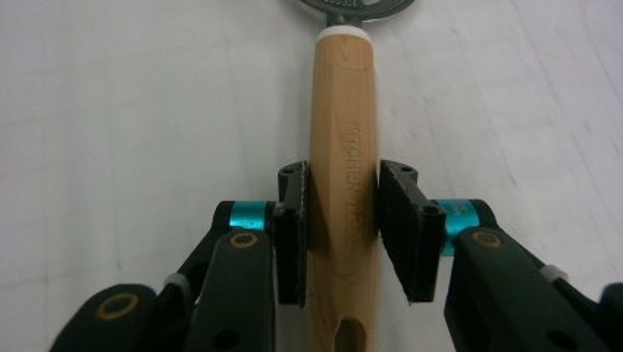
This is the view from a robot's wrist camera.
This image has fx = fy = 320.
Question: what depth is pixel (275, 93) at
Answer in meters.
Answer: It's about 0.125 m away.

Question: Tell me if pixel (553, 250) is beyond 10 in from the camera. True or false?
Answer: False

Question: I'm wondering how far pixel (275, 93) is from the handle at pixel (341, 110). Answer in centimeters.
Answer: Straight line: 4.1 cm.

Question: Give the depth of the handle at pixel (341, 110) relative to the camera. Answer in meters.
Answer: Approximately 0.093 m.

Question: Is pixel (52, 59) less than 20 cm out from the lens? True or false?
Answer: True

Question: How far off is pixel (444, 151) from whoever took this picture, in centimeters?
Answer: Roughly 12.0 cm.

